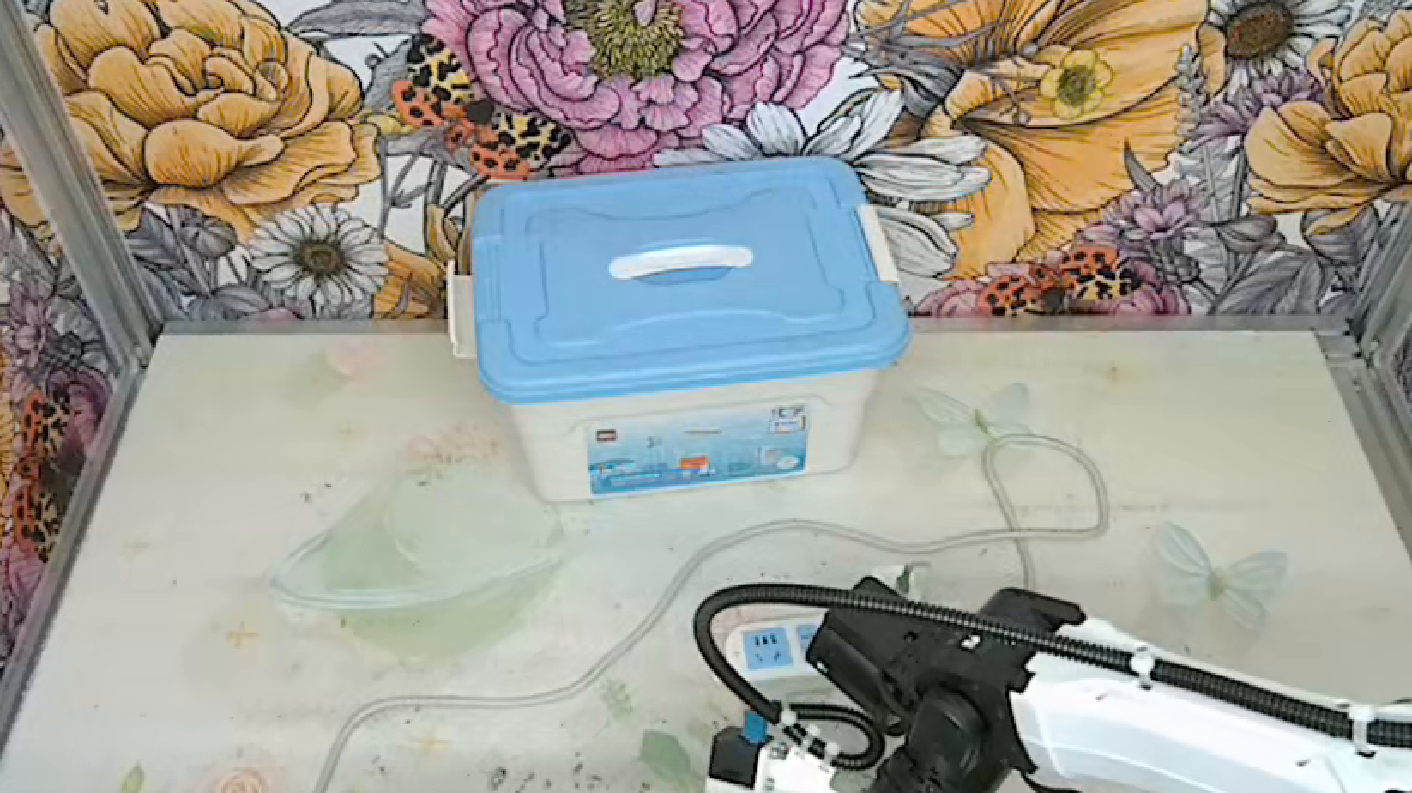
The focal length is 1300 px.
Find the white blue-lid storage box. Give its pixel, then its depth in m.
(645, 328), 0.999 m
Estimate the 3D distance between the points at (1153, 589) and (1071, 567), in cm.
6.7
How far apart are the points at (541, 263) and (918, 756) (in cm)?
51.9
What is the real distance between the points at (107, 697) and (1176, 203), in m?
0.987
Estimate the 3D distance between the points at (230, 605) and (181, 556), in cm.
7.6
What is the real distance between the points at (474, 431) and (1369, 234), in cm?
84.4
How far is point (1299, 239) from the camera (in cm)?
121.5
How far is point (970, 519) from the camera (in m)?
1.110
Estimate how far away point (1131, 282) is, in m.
1.257
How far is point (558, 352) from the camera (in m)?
0.974
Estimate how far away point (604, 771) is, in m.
0.955
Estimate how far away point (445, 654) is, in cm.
101.4
